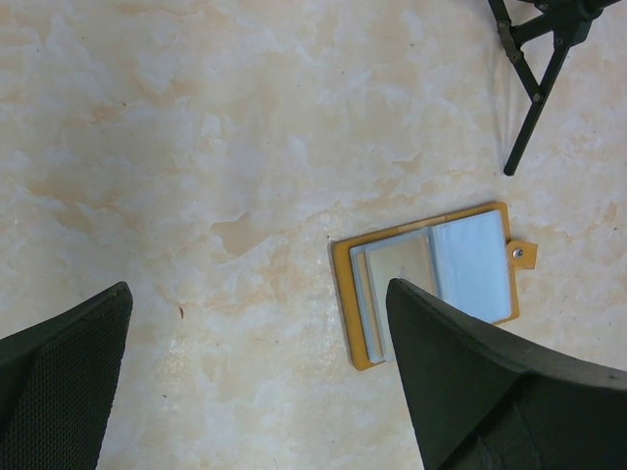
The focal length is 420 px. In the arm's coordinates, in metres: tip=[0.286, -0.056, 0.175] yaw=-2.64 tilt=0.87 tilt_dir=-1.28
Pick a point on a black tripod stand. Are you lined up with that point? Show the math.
Black tripod stand: at (570, 31)
Spot straight below the gripper: (210, 256)
Gap right in the picture ≈ 0.238 m
Gap up in the picture ≈ 0.155 m
Picture right, in the arm's axes = (cos(yaw), sin(yaw)) = (cos(-2.64), sin(-2.64)) = (-0.877, -0.481)
Picture up, in the arm's axes = (-sin(yaw), cos(yaw)) = (0.481, -0.877)
Move = gap right · picture right + gap up · picture up = 0.238 · (-0.877, -0.481) + 0.155 · (0.481, -0.877) = (-0.134, -0.250) m
Goal = tip + move = (0.286, -0.056) + (-0.134, -0.250) = (0.152, -0.306) m
Distance to move = √((-0.134)² + (-0.250)²) = 0.284 m
Lined up (within 0.02 m)? 0.284 ≥ 0.02, so no
